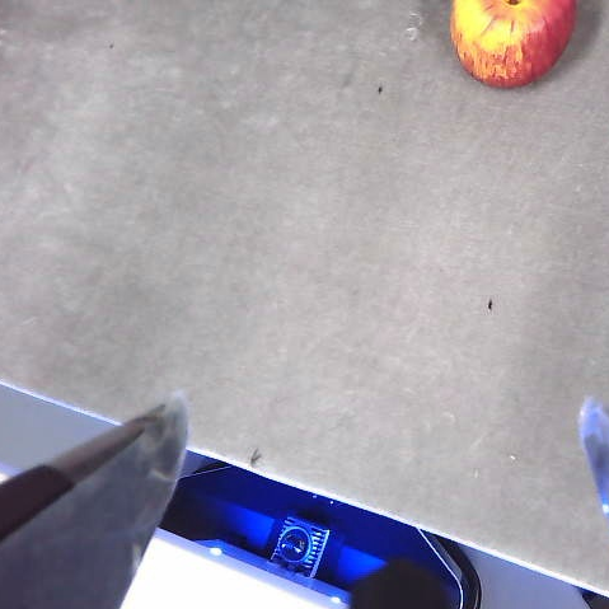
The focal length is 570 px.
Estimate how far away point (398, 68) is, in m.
0.39
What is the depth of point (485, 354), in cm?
32.6
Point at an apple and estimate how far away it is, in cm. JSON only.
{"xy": [510, 41], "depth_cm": 31.2}
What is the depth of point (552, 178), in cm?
34.5
